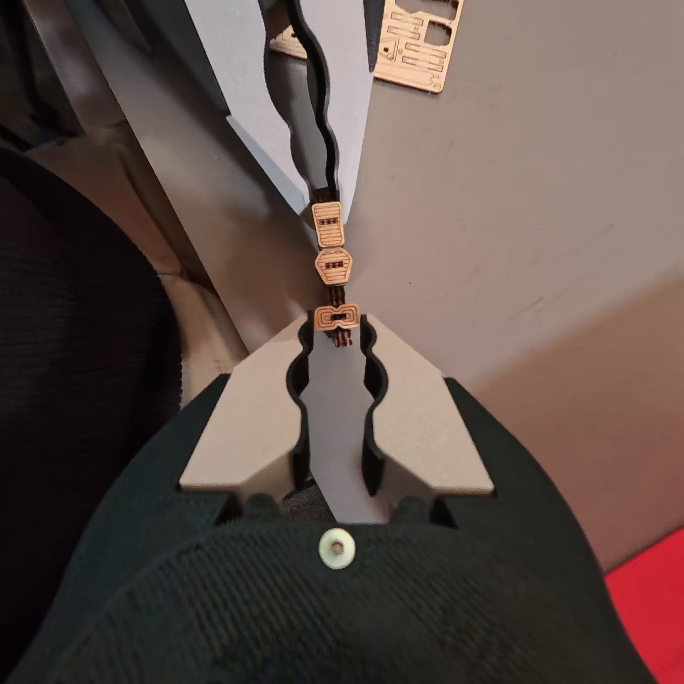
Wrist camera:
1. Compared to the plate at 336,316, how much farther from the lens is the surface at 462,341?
37 millimetres.
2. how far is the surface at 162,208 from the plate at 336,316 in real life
227 millimetres.
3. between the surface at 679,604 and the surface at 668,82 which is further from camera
The surface at 668,82.
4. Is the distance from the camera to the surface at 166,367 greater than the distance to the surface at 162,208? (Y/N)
N.
